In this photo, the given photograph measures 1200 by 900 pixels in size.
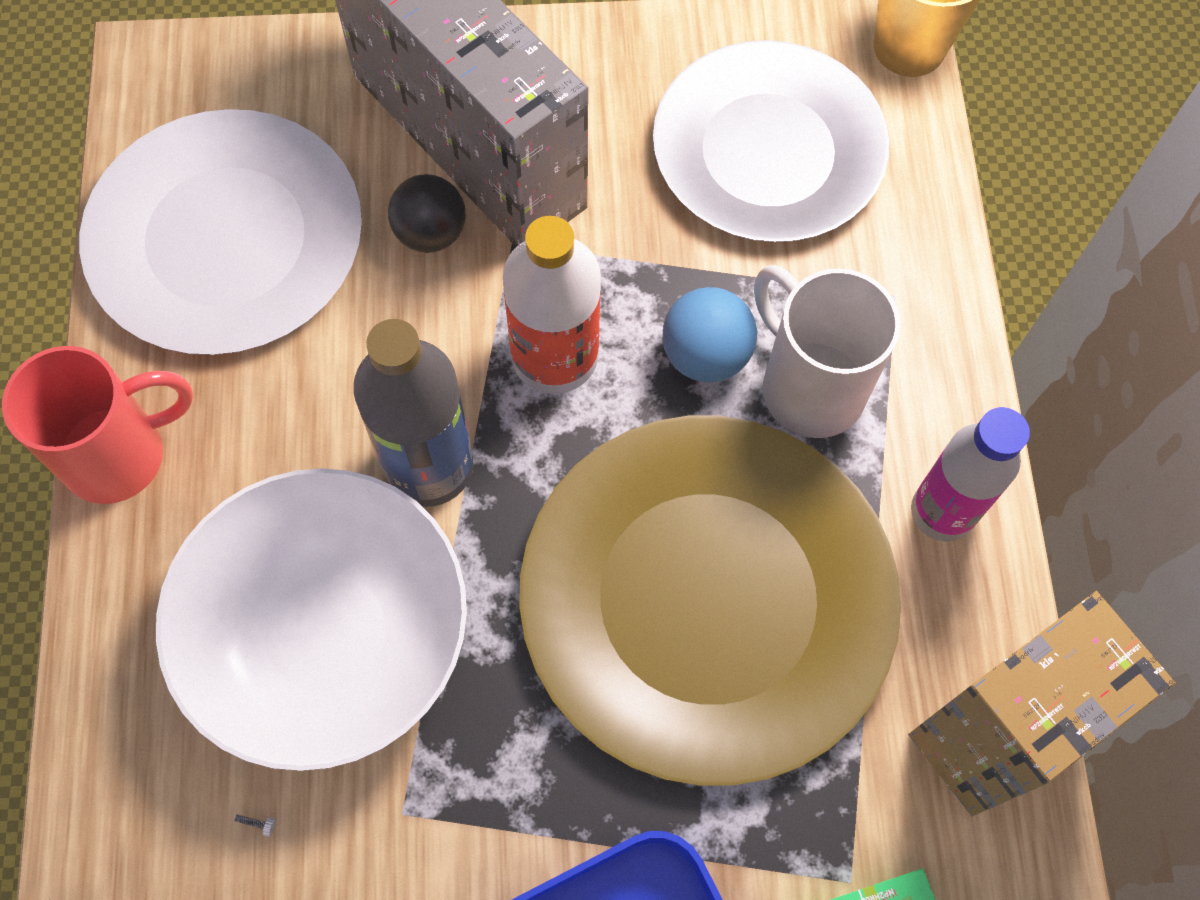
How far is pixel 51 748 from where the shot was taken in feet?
2.951

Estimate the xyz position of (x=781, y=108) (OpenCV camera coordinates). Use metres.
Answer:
(0.141, -0.266, 1.080)

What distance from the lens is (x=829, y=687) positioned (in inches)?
35.73

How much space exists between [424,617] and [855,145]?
0.486 meters

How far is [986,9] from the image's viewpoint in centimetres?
213.1

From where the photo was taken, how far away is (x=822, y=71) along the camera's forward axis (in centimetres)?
107.9

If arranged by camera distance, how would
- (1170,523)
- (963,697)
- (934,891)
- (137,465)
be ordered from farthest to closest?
(1170,523), (137,465), (934,891), (963,697)

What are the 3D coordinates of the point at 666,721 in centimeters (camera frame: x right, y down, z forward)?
(4.3, 17.6, 90.0)

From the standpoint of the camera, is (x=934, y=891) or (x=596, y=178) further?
(x=596, y=178)

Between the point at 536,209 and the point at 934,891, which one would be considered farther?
the point at 536,209

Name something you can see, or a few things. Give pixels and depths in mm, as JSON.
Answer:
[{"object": "ball", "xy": [426, 213], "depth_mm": 986}, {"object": "bottle", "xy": [970, 475], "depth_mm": 856}]

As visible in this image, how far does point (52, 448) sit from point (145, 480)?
0.099 m

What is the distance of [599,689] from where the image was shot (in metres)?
0.906

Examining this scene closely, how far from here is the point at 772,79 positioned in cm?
108.4

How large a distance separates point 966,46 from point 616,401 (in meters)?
1.368

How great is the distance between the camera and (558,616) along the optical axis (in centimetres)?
92.2

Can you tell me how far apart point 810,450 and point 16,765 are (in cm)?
120.1

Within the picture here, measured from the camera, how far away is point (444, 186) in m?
0.997
